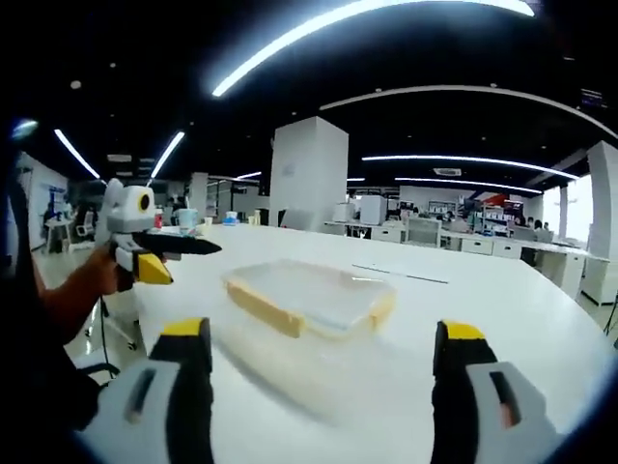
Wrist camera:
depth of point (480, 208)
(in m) 4.51 m
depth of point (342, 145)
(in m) 3.83 m
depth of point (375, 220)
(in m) 2.74 m
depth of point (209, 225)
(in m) 1.50 m
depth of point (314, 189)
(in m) 3.22 m
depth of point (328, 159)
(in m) 3.49 m
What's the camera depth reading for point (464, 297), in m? 0.36 m
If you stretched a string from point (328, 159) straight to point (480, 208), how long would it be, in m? 4.66 m
